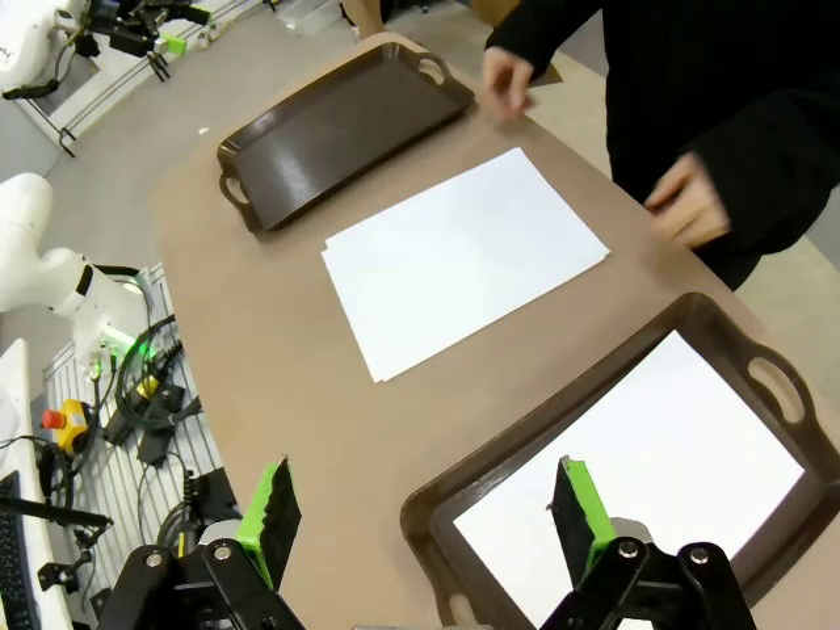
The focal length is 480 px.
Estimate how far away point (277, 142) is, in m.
0.757
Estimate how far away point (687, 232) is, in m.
0.400
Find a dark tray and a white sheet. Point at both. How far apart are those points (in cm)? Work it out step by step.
Dark tray: at (386, 99), depth ≈ 73.1 cm
White sheet: at (439, 265), depth ≈ 56.4 cm
Difference across the image ≈ 31.9 cm
Depth difference = 73.1 - 56.4 = 16.7 cm
Straight-line distance = √(difference across the image² + depth difference²) = √(31.9² + 16.7²) = 36.0 cm
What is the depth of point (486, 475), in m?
0.440
